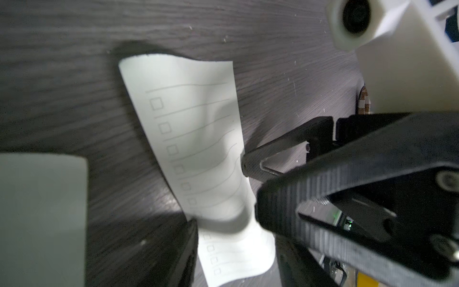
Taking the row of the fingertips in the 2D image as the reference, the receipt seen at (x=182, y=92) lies above it.
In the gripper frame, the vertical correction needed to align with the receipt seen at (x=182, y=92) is 0.07 m up.
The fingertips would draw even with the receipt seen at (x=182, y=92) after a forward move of 0.02 m.
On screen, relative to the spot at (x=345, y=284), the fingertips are higher.
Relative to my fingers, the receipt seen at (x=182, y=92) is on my left.
